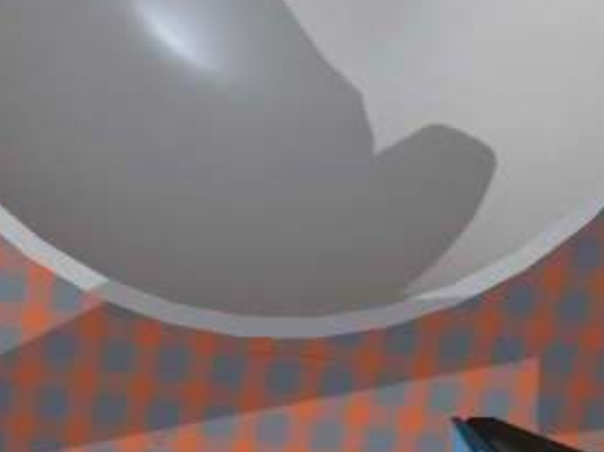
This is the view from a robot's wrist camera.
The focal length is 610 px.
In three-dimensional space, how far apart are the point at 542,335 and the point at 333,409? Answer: 1.7 inches
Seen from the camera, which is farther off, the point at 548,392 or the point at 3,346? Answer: the point at 548,392
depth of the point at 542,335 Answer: 5.3 inches
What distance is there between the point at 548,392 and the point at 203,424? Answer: 2.7 inches
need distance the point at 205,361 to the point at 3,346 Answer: 1.5 inches
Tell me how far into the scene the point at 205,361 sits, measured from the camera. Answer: 4.6 inches
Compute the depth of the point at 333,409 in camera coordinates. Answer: 5.0 inches
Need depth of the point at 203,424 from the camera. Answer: 4.8 inches
